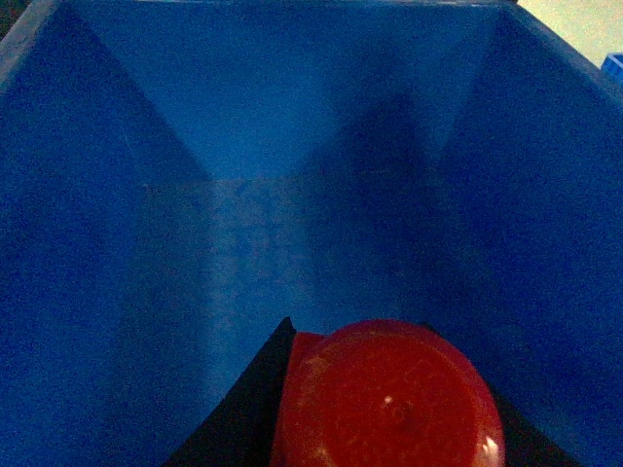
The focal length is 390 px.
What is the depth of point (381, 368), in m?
0.065
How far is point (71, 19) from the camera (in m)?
0.259
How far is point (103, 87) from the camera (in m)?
0.297
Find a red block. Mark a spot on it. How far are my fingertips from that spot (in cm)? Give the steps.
Where the fingertips would meet: pixel (353, 330), depth ≈ 10.1 cm
Red block: pixel (390, 394), depth ≈ 6.2 cm
Ahead = object depth − fingertip depth = 6.2 − 10.1 = -3.9 cm
Right of the fingertips ≈ 0.2 cm
Down from the fingertips ≈ 0.1 cm
Straight-line distance = √(ahead² + right² + down²) = √((-3.9)² + 0.2² + 0.1²) = 3.9 cm
